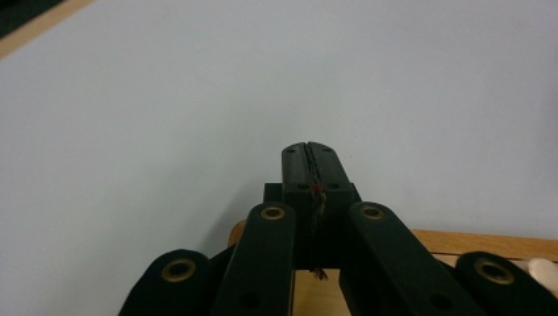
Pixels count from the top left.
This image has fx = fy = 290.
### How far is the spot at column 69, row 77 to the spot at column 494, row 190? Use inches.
Around 10.3 inches

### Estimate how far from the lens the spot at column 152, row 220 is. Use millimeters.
Around 138 millimeters

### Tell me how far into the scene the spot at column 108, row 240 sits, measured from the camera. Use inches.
Around 5.3 inches

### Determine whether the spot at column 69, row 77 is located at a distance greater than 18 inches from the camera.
Nope

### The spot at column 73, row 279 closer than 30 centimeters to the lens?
Yep

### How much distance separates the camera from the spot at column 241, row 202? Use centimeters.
Around 14.3 centimeters

